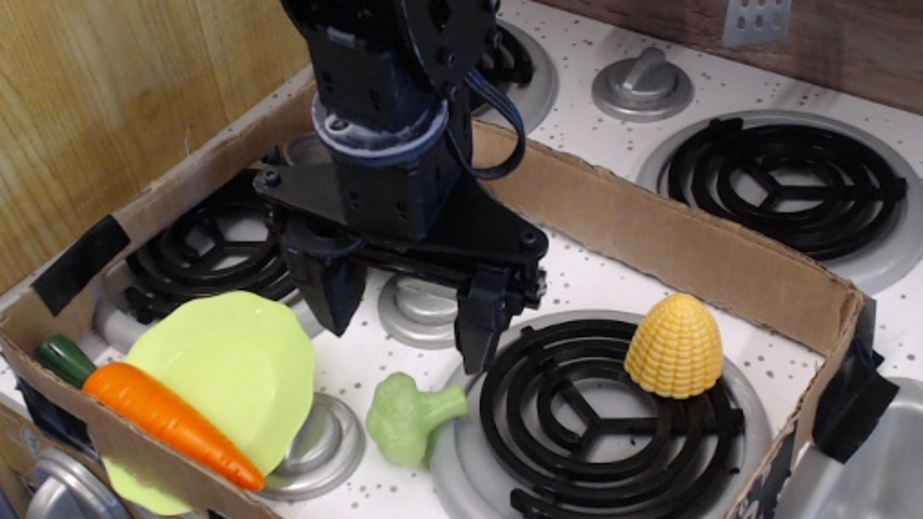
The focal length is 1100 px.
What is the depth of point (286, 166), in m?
0.373
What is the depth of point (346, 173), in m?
0.336
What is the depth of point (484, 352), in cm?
38.1
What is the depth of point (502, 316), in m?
0.366
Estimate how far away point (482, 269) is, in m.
0.358
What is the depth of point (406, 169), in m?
0.324
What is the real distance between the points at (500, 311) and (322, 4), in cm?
11.5
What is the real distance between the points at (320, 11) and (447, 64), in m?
0.037
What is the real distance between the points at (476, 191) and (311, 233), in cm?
5.9
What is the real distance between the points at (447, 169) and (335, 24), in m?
0.073
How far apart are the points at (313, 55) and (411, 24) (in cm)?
4.0
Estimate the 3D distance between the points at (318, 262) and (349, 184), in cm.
4.6
